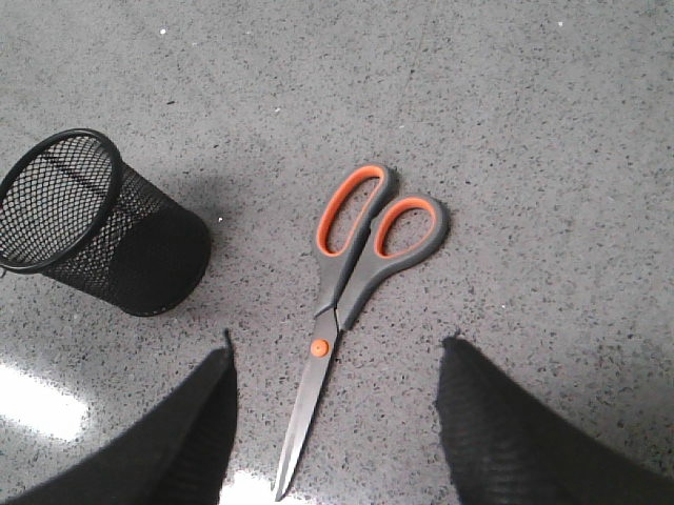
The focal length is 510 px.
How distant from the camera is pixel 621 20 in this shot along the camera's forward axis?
0.325m

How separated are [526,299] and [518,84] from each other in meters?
0.143

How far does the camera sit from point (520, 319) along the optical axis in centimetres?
26.8

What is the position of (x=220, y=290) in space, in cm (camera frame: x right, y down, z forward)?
(-7.9, 3.2, 33.7)

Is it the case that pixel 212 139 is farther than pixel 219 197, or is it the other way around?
pixel 212 139

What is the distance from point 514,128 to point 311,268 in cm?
15.2

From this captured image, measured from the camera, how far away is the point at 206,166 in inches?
15.29

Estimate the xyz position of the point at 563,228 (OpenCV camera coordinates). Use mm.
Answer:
(121, -7, 281)

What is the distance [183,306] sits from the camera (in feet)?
1.120

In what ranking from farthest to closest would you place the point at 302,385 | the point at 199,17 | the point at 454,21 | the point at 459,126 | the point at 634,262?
the point at 199,17
the point at 454,21
the point at 459,126
the point at 302,385
the point at 634,262

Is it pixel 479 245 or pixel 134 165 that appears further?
pixel 134 165

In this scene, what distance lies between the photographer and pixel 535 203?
292 mm

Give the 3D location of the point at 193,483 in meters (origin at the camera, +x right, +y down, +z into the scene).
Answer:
(-0.023, 0.037, 0.080)

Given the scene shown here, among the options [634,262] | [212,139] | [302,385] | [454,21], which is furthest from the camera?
[212,139]

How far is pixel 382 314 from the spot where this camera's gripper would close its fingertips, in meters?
0.179

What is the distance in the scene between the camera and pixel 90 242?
0.260 metres

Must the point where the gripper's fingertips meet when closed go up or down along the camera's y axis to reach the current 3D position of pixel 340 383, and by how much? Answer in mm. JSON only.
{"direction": "down", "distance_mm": 47}

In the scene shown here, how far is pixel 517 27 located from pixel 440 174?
120mm

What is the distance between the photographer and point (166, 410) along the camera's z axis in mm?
86

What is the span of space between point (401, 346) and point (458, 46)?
0.697 ft

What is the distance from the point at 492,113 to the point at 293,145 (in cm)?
13.7

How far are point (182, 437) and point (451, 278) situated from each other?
22.9cm

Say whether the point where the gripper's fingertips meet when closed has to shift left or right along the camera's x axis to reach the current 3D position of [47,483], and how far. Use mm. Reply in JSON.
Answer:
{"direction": "left", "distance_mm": 38}

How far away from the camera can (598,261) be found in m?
0.267

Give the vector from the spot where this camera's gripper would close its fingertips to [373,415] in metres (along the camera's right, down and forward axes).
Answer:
(0.016, 0.060, 0.156)

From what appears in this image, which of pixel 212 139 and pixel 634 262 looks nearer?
pixel 634 262

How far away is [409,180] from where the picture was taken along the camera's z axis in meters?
0.326
